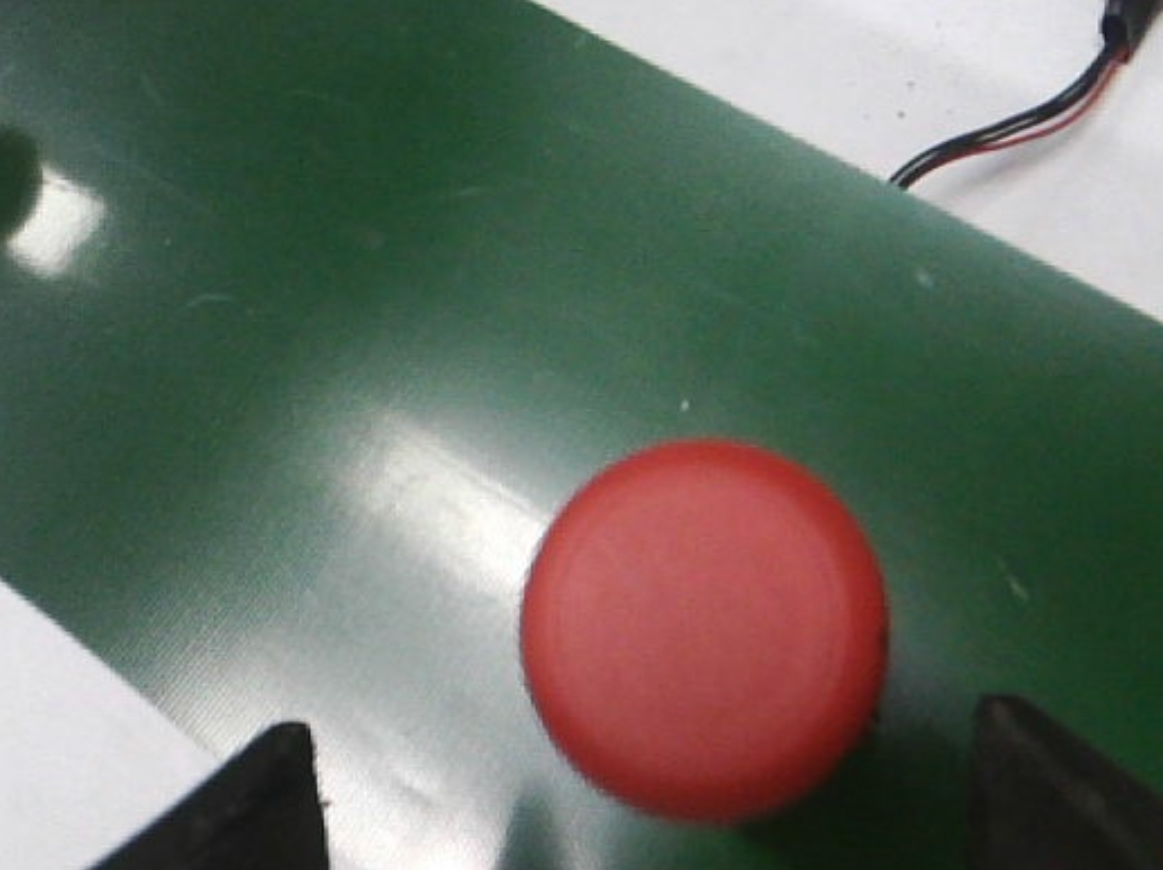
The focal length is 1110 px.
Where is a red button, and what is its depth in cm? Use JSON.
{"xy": [702, 608], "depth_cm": 10.6}
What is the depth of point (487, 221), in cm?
20.9
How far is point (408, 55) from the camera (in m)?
0.222
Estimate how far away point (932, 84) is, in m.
0.281
